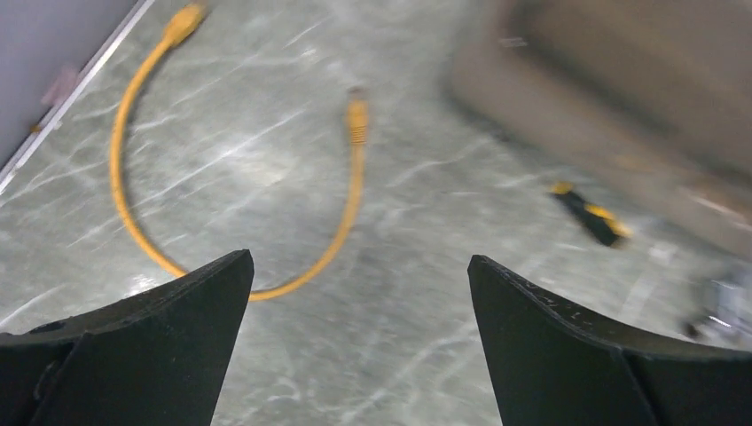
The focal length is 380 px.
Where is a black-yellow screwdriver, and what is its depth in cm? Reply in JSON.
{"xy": [596, 219], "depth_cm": 34.7}
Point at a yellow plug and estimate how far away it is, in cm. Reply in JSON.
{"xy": [356, 119], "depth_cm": 31.5}
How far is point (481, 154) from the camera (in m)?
0.343
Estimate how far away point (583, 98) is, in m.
0.238
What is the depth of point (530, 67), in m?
0.231
